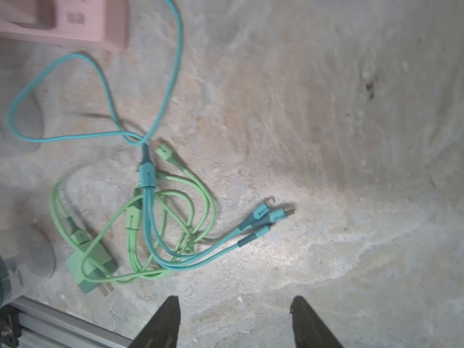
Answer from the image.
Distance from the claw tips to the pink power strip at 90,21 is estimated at 24 centimetres.
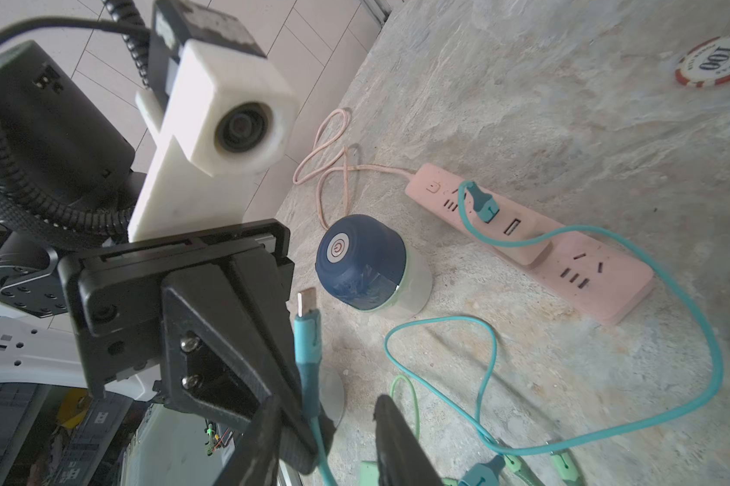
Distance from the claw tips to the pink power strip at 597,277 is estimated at 22 centimetres.
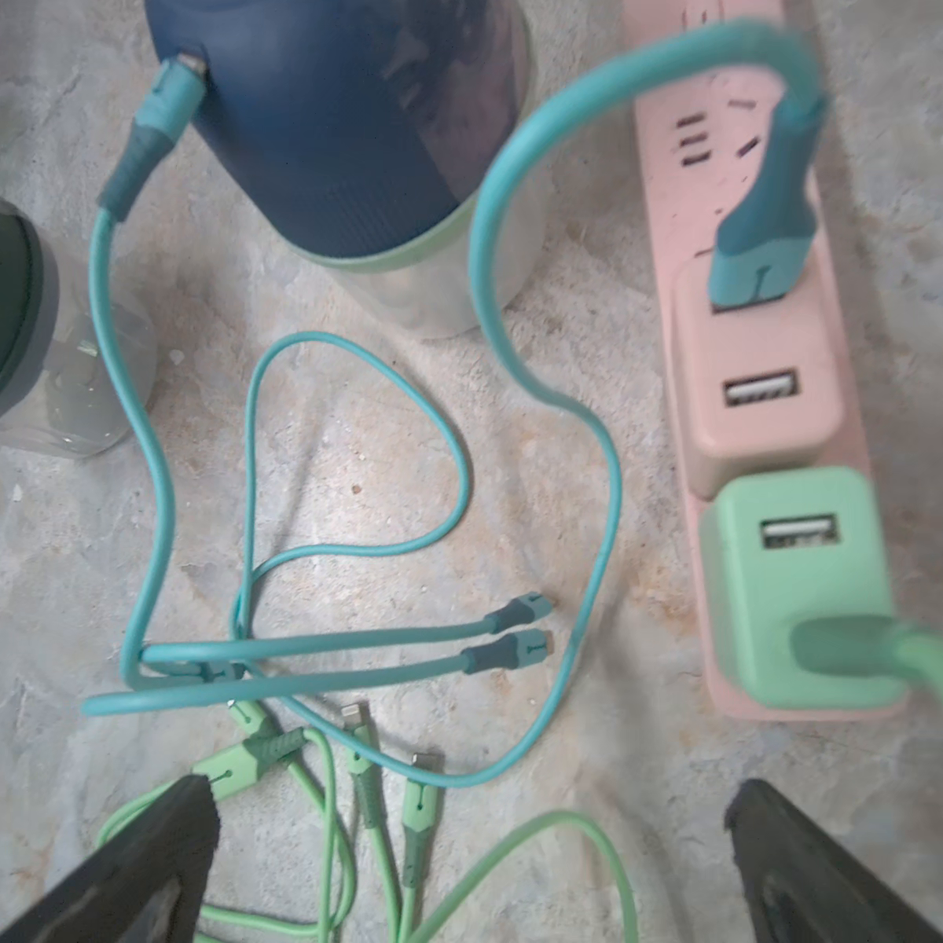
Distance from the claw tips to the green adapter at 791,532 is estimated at 8 centimetres.
